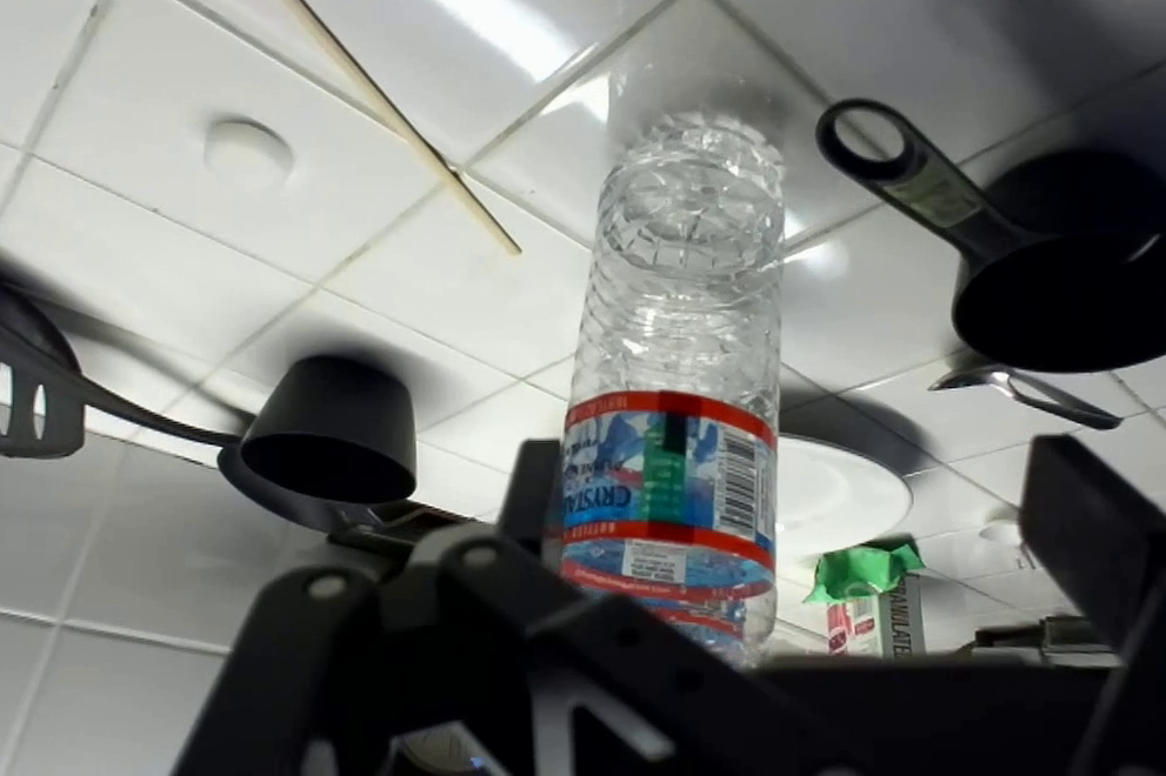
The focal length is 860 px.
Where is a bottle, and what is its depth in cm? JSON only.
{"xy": [668, 445], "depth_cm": 22.2}
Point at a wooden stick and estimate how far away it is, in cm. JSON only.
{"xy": [380, 104], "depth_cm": 27.7}
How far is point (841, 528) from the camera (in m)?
0.56
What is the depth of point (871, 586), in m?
0.61
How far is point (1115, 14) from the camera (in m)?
0.23
